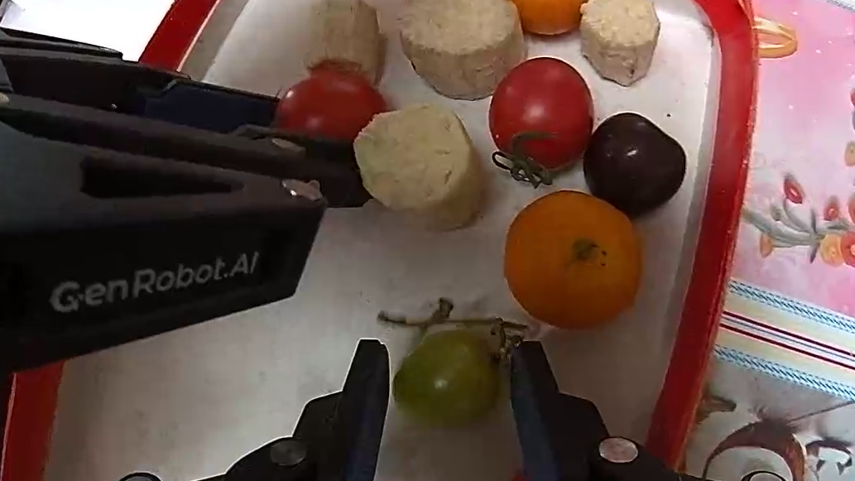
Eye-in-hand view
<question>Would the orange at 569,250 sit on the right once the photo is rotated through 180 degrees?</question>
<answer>No</answer>
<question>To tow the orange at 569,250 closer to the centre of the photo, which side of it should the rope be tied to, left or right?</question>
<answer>Left</answer>
